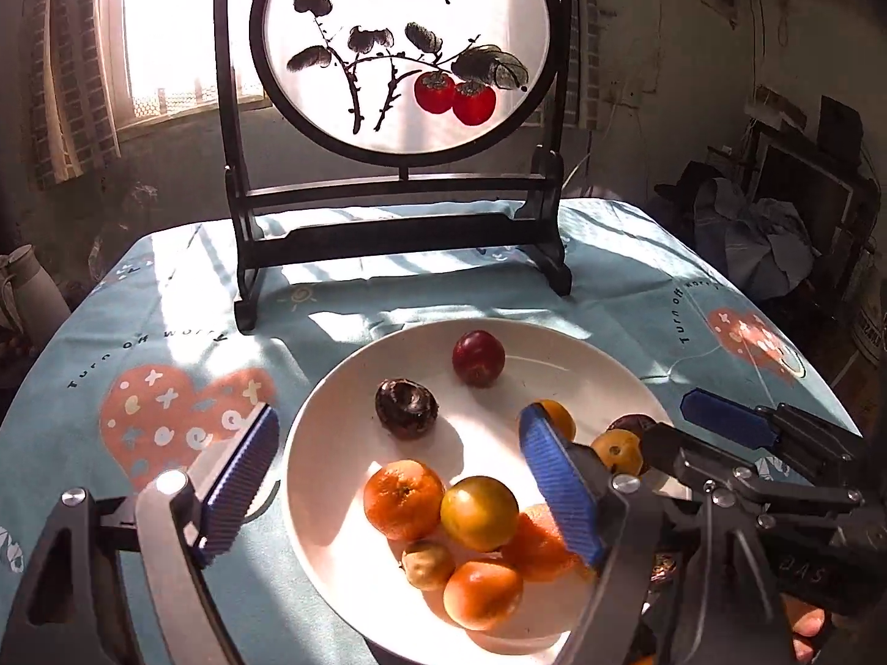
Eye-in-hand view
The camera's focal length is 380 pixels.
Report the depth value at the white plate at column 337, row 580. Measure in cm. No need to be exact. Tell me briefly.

Roughly 15 cm from the viewpoint.

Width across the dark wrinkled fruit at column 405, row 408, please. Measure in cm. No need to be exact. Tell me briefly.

Just about 4 cm.

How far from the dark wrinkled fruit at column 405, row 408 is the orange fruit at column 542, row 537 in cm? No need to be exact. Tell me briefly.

12 cm or so.

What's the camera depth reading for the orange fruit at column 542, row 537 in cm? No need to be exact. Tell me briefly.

The camera is 15 cm from the orange fruit at column 542, row 537.

